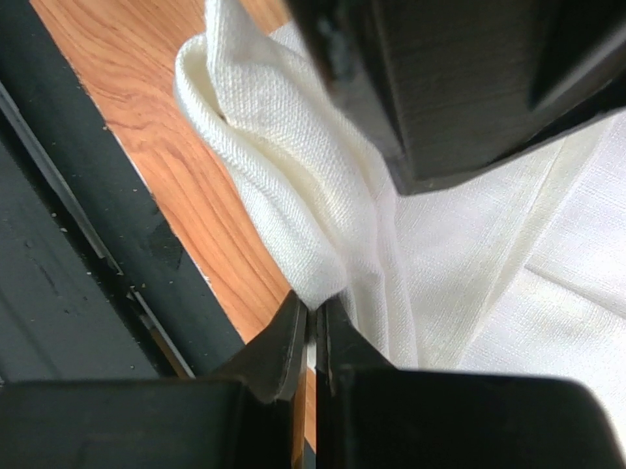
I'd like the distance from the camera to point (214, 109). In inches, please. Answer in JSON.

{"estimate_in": 4.6}

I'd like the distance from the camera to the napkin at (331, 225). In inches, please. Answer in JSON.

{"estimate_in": 5.0}

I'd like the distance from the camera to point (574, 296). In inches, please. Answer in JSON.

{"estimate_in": 6.6}

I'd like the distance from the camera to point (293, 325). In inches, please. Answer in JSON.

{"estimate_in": 3.7}

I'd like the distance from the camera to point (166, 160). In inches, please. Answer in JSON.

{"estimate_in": 6.4}

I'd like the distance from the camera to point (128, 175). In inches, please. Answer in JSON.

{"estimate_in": 7.2}

